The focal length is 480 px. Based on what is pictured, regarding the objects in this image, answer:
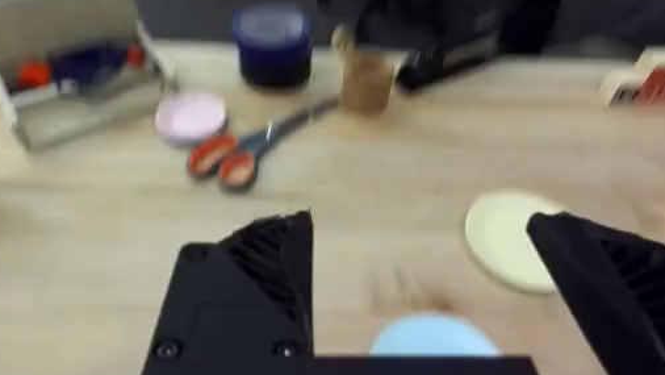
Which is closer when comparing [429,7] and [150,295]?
[150,295]

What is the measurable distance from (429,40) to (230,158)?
200.4cm

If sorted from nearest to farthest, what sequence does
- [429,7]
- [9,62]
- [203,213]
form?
[203,213], [9,62], [429,7]

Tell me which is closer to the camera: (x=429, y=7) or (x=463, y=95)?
(x=463, y=95)

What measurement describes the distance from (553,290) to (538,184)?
5.32 inches

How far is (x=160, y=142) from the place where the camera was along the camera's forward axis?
1.765ft

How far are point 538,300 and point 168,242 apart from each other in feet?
1.123

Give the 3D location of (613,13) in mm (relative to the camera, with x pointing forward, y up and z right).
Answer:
(2652, 938, 1515)

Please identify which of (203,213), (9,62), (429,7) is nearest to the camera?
(203,213)

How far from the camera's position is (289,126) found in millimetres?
561

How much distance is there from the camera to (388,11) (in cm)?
247.3

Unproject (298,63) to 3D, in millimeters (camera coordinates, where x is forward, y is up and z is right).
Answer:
(592, 153, -42)

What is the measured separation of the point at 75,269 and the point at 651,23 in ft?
9.911

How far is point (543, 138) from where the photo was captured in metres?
0.584

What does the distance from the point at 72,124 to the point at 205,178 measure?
176 millimetres

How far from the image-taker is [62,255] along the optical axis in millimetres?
432

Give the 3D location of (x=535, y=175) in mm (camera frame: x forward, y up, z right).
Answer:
(542, 13, 225)

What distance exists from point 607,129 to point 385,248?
1.133ft

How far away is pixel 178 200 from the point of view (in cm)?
48.3

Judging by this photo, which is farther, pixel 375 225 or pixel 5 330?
pixel 375 225

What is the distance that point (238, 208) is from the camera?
482mm

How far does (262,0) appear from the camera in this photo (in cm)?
255.3

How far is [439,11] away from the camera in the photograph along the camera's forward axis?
2471mm
